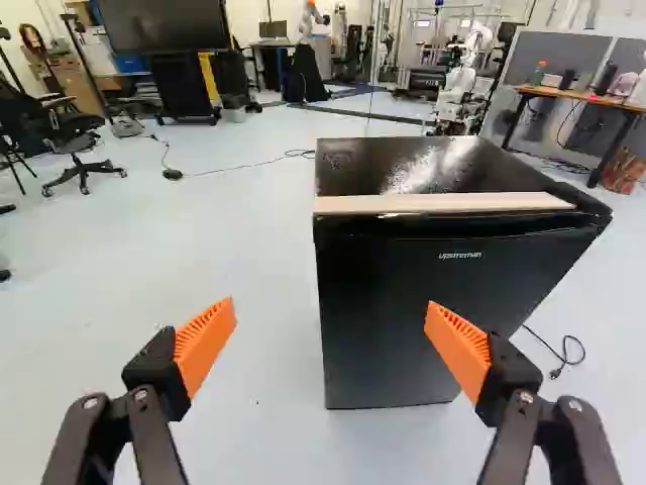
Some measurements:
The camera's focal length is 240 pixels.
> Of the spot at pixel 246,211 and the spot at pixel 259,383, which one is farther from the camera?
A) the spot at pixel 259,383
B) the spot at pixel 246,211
B)
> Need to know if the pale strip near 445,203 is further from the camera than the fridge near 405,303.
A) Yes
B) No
B)
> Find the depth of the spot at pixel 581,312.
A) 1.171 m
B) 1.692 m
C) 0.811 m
A)
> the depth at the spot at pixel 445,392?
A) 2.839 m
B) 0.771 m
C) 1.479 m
B)
